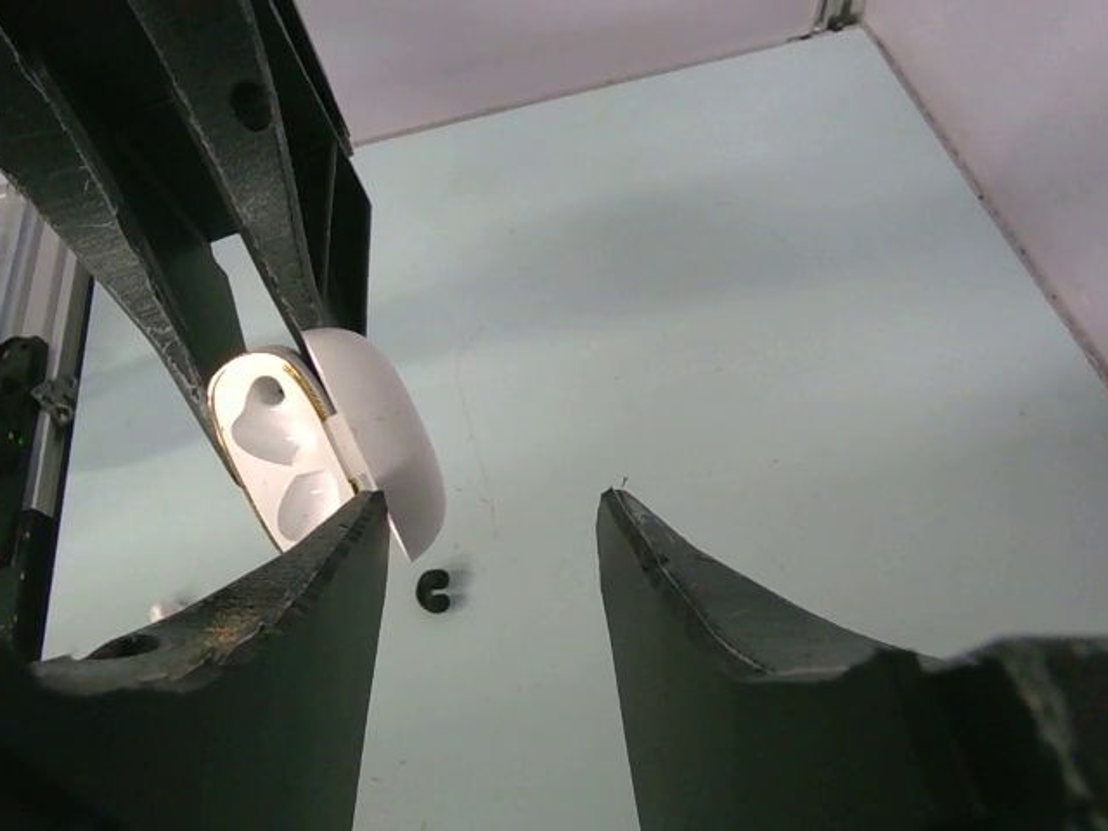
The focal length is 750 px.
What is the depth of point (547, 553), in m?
0.466
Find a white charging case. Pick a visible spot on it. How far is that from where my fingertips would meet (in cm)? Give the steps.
Where the fingertips would meet: pixel (493, 504), depth ≈ 14.9 cm
White charging case: pixel (324, 437), depth ≈ 15.6 cm
Ahead = object depth - fingertip depth = 15.6 - 14.9 = 0.7 cm
Right of the fingertips ≈ -3.5 cm
Down from the fingertips ≈ -1.3 cm
Straight-line distance = √(ahead² + right² + down²) = √(0.7² + (-3.5)² + (-1.3)²) = 3.8 cm
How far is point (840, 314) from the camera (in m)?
0.516
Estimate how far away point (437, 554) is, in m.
0.478
